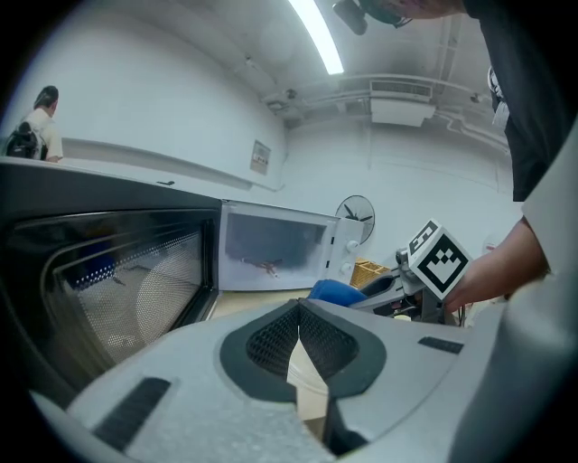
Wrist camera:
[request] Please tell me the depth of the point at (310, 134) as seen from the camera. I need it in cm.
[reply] 255.5 centimeters
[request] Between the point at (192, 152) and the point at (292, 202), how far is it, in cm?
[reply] 192.9 centimeters
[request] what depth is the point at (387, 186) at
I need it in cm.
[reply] 193.3 centimeters
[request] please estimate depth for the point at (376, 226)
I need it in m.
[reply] 2.049 meters
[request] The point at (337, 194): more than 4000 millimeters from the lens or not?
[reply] No
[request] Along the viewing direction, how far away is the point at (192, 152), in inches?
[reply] 53.2 inches
